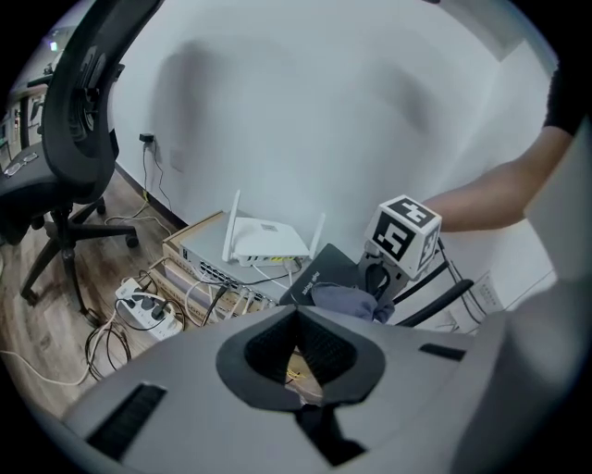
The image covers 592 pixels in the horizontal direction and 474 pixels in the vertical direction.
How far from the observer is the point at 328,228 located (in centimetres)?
42.0

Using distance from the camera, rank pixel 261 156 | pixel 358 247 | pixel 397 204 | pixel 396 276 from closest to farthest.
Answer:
1. pixel 397 204
2. pixel 396 276
3. pixel 261 156
4. pixel 358 247

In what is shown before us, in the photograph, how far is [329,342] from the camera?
0.223ft

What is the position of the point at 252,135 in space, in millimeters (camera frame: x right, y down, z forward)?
(-124, -290, 341)

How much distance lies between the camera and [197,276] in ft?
0.764

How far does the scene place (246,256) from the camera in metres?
0.239

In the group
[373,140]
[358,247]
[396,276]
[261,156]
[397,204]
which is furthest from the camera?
[358,247]

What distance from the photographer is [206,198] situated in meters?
0.482

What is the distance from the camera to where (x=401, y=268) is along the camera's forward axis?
15.4 centimetres

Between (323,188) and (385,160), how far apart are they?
0.180 meters

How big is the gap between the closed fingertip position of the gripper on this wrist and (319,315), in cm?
2.3

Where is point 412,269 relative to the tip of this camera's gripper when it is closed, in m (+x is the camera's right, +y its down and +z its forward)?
(0.134, -0.013, 0.030)

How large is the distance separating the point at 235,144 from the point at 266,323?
47.1 cm

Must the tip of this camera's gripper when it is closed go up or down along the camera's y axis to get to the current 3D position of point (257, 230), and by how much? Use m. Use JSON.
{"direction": "up", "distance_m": 0.068}

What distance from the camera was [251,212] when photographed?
1.514ft

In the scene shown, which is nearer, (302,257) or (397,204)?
(397,204)

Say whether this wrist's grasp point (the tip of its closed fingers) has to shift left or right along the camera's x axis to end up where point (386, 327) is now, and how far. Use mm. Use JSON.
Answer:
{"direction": "right", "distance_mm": 44}

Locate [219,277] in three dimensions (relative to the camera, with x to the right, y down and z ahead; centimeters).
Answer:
(-14.2, 7.6, 23.6)

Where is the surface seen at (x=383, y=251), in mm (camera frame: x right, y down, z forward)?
(122, 21, 177)

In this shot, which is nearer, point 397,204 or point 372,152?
point 397,204

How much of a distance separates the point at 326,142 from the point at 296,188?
0.487ft

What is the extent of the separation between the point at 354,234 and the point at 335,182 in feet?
0.545

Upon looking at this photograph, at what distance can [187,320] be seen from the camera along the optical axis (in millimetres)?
308

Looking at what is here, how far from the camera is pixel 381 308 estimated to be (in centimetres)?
21.5

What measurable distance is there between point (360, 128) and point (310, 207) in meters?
0.252

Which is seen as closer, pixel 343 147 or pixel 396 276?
pixel 396 276

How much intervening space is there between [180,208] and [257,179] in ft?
1.483
